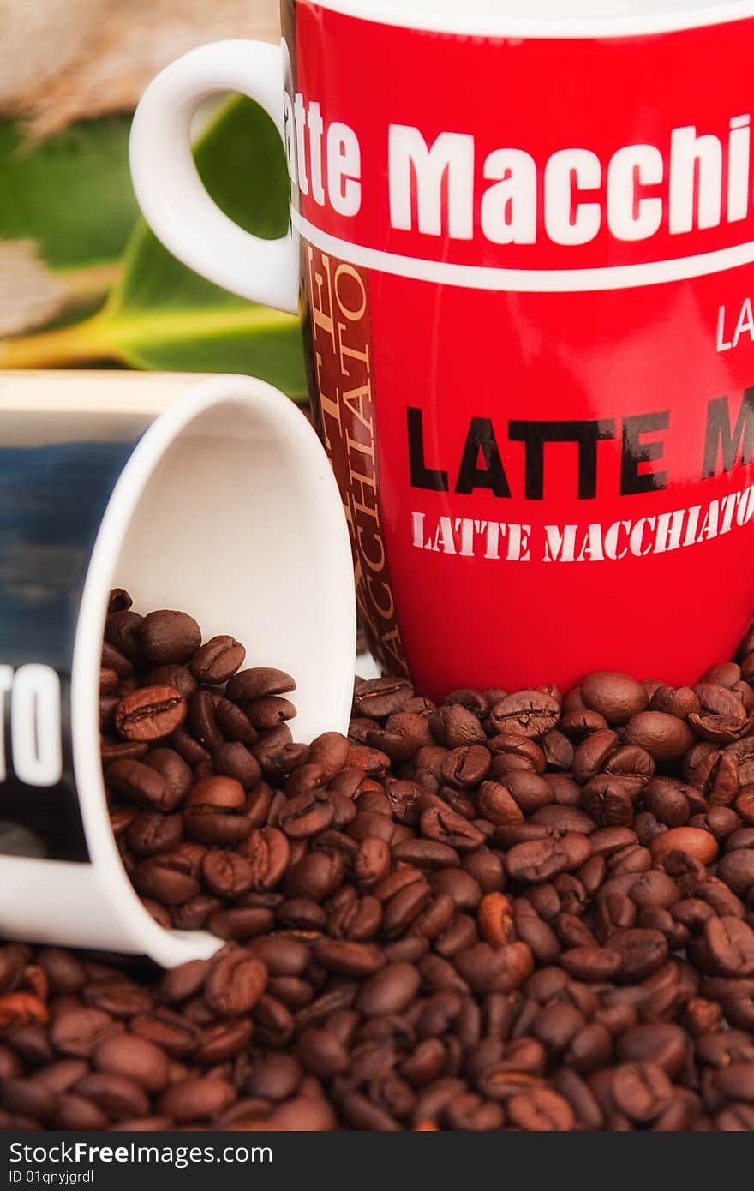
Seen from the camera, the white mug handle at 185,186 lies further off than the point at 13,427 by about six centimetres.
Of the white interior of cup at 229,571 and the point at 237,964, the lower depth value goes to the point at 237,964.
Measured from the camera, the point at 410,461 is thirty-four centimetres away.
The camera is separated from the point at 177,1015 by thirty centimetres.
